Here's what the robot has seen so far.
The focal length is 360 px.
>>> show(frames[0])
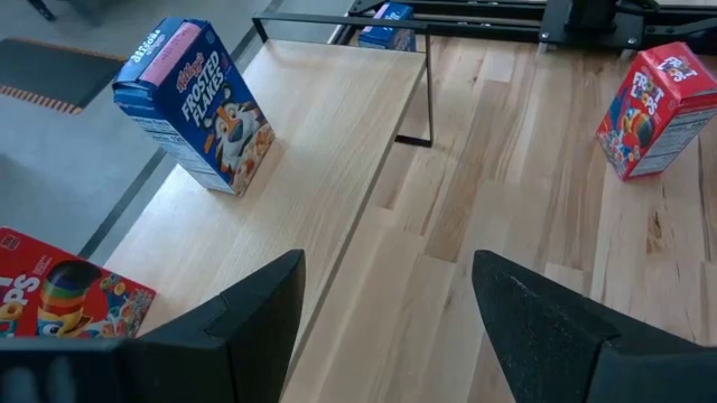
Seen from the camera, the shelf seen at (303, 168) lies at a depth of 32.0 cm.
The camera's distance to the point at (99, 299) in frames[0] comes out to 23.8 cm.
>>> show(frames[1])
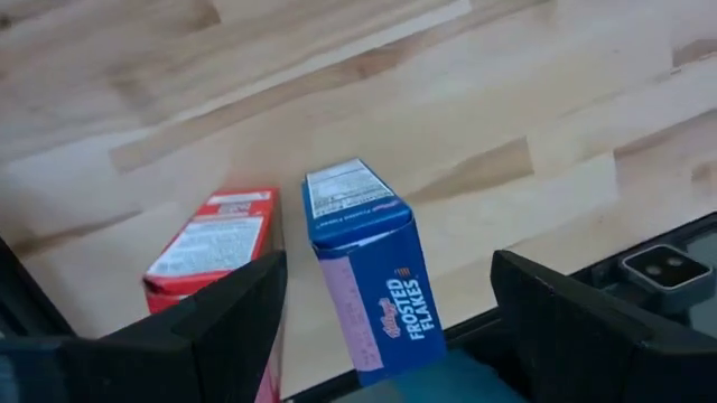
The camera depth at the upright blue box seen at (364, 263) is 13.7 cm.
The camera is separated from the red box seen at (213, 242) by 16.1 cm.
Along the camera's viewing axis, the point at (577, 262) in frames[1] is 31.3 cm out.
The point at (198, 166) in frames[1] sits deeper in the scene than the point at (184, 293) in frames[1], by 10.6 cm.
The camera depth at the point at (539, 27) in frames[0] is 54.0 cm.
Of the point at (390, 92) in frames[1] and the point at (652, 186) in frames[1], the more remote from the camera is the point at (652, 186) in frames[1].
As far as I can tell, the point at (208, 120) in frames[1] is 23.1 cm from the camera.
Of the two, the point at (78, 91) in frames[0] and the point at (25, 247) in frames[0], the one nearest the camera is the point at (25, 247) in frames[0].
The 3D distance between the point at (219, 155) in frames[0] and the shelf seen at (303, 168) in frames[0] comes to 7.2 cm.
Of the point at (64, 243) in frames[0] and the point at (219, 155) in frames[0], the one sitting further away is the point at (64, 243) in frames[0].
